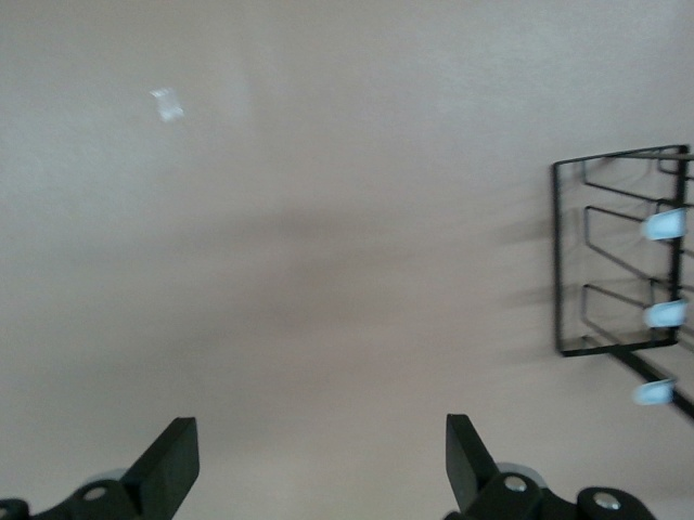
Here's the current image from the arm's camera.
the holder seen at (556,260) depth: 0.468 m
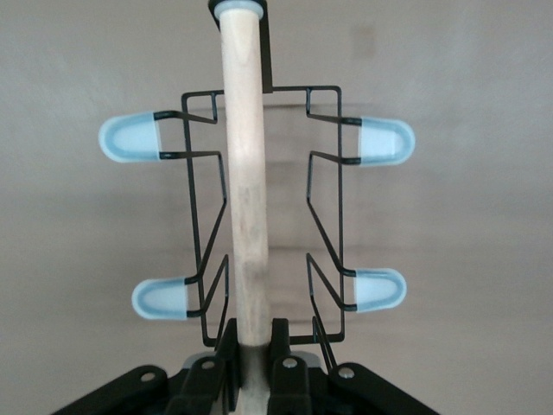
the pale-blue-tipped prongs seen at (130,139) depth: 0.139 m
